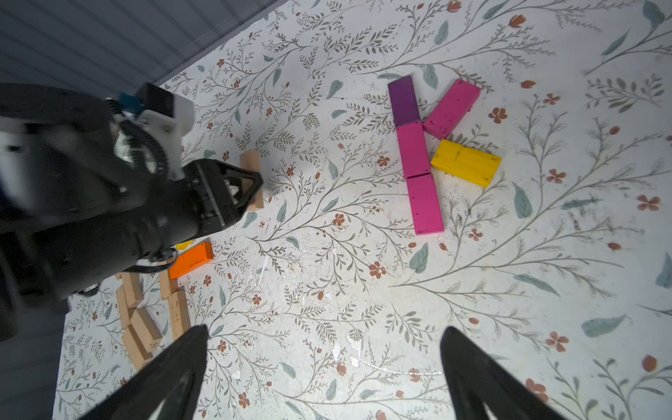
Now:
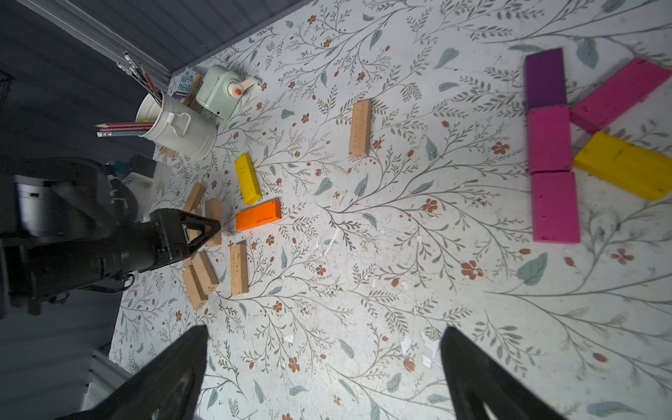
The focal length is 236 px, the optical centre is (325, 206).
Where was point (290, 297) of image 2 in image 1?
[232, 333]
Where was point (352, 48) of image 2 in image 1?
[259, 87]
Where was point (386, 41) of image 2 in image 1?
[285, 78]
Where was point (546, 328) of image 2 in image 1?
[435, 306]
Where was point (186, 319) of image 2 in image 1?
hidden
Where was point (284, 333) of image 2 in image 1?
[231, 370]
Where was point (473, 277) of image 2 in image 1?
[379, 276]
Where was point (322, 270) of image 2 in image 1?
[258, 299]
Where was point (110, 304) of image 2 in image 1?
[44, 391]
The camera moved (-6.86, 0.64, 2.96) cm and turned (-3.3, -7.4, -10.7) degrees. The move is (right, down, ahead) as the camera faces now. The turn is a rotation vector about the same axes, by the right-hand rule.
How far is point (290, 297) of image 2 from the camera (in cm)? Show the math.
Match in image 1: (232, 333)
Lens distortion: small, but non-square pixels can throw off triangulation
Depth by eye ≈ 34.7 cm
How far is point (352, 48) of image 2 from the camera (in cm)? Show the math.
Match in image 1: (259, 87)
Lens distortion: small, but non-square pixels can throw off triangulation
Depth by eye ≈ 38.7 cm
